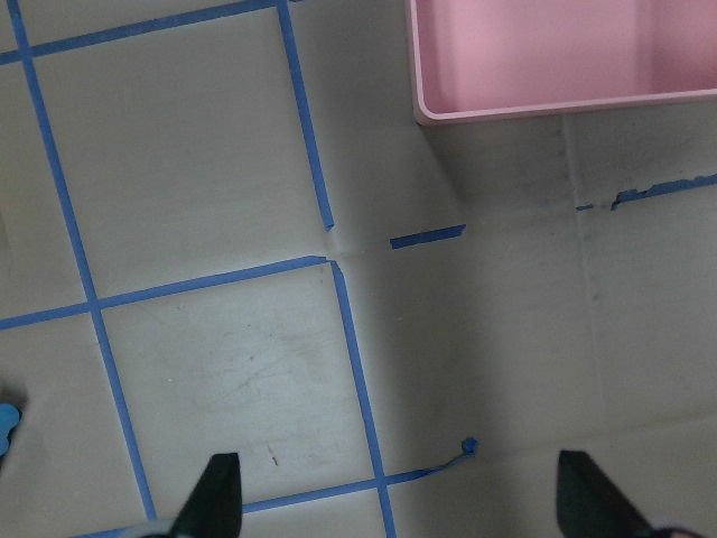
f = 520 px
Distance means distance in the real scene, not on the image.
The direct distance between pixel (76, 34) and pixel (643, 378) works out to 25.0 inches.
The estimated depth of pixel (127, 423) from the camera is 20.4 inches.
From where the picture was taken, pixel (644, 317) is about 20.2 inches away.
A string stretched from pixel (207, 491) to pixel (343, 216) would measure 15.2 inches.
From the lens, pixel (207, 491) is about 4.8 inches away.
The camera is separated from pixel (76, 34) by 18.4 inches.
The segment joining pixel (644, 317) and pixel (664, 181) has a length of 5.3 inches.
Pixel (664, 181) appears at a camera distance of 19.5 inches.
